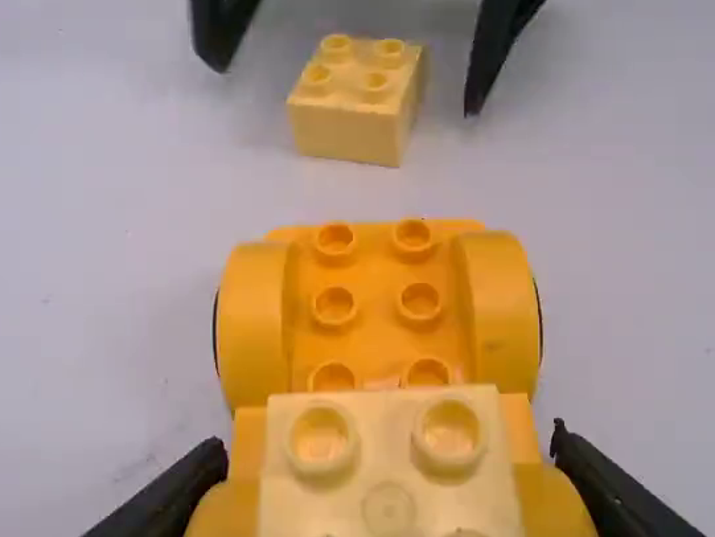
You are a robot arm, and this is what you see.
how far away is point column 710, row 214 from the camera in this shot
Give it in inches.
Along the camera's viewing axis, point column 710, row 214 is 5.3 inches out.
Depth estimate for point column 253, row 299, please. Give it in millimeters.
Point column 253, row 299 has a depth from the camera of 89 millimeters.
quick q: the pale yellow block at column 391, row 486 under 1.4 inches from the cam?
no
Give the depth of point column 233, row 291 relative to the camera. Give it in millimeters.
Point column 233, row 291 has a depth from the camera of 90 millimeters.
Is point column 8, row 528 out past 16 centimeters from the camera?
no
